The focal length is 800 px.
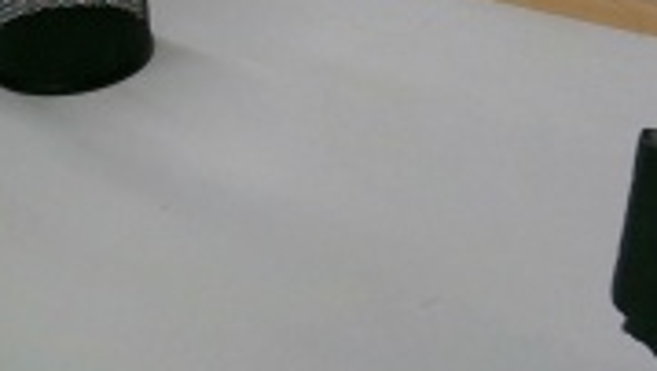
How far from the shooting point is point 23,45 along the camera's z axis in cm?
32.8

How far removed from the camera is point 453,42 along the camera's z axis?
39.3 cm

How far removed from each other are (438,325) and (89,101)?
181 mm

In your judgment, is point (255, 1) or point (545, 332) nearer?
point (545, 332)

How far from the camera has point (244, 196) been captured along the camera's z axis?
0.291 m

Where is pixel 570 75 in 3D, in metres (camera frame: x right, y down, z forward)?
(0.106, -0.050, 0.371)

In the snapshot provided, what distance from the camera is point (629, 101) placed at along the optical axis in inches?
13.91

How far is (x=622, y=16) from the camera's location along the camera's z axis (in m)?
0.460

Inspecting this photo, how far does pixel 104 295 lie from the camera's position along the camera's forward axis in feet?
0.815

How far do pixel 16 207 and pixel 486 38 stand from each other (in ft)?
0.778

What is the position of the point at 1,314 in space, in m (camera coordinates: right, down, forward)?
(-0.101, 0.040, 0.239)

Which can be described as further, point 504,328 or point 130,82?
point 130,82

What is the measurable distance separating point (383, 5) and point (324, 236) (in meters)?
0.187

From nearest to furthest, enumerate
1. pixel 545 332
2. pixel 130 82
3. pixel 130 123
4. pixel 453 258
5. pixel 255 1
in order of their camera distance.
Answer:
1. pixel 545 332
2. pixel 453 258
3. pixel 130 123
4. pixel 130 82
5. pixel 255 1

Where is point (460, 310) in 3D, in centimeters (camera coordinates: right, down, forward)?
(3.9, 3.7, 25.2)

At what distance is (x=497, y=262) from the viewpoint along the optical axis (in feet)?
0.886

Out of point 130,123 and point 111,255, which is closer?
point 111,255

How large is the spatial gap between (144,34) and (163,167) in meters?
0.090

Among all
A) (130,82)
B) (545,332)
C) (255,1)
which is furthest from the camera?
(255,1)

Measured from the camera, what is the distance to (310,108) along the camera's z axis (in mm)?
342

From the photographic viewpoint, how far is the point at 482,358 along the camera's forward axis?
238 mm

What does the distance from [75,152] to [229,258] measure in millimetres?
88

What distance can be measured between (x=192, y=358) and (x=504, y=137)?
0.161 metres
